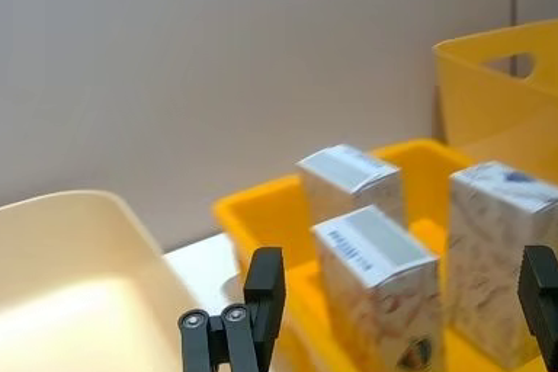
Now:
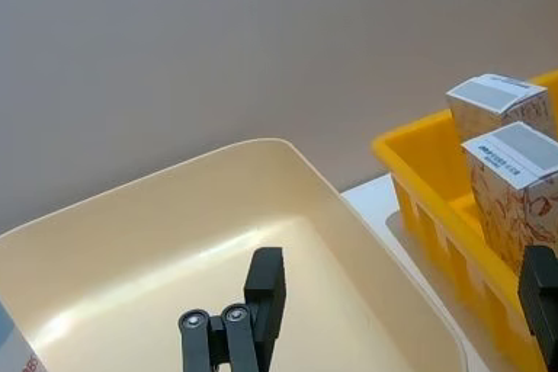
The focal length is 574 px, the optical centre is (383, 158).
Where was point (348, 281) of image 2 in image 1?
[175, 361]
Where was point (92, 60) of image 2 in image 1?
out of view
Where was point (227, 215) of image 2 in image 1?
[33, 276]
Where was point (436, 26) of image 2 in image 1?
[290, 84]
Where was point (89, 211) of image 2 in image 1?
out of view
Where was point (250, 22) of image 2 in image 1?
[83, 60]
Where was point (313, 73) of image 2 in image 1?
[152, 121]
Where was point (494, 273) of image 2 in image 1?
out of view
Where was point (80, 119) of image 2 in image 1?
out of view
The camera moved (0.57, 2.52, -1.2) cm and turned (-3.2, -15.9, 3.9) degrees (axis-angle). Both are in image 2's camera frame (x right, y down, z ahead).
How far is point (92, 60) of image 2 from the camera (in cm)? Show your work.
Match in image 1: out of view, so can't triangulate
Estimated depth ≈ 41.0 cm
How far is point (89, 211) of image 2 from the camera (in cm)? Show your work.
Match in image 1: out of view, so can't triangulate
Estimated depth ≈ 42.7 cm
